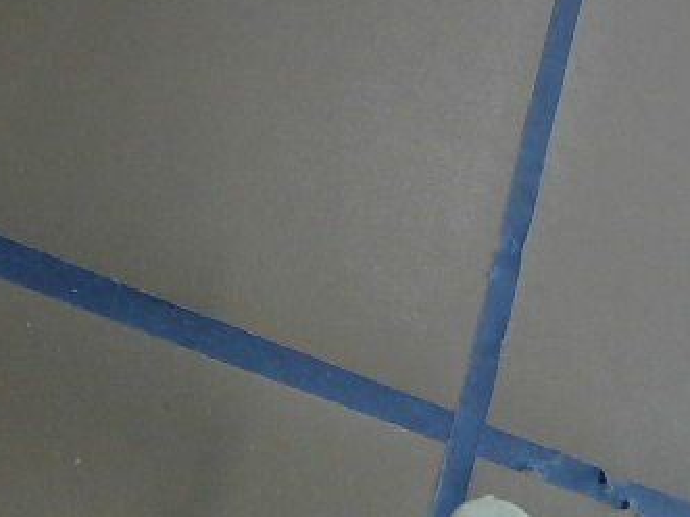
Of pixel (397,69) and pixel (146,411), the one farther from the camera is pixel (397,69).
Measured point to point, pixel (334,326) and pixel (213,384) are 1.5 inches apart.
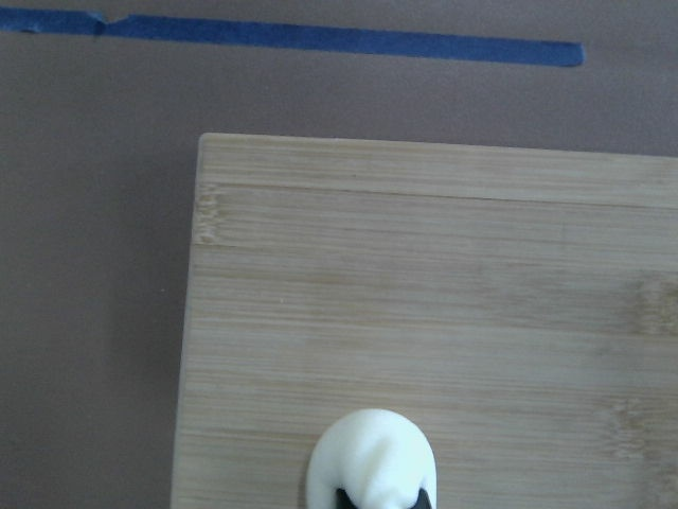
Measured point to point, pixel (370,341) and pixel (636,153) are 5.2 inches apart.
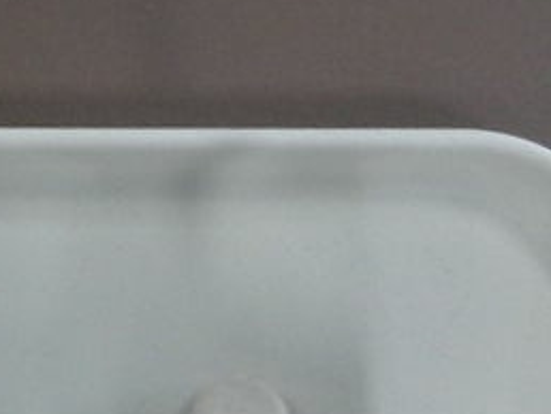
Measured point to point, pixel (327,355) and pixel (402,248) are 0.9 inches apart.
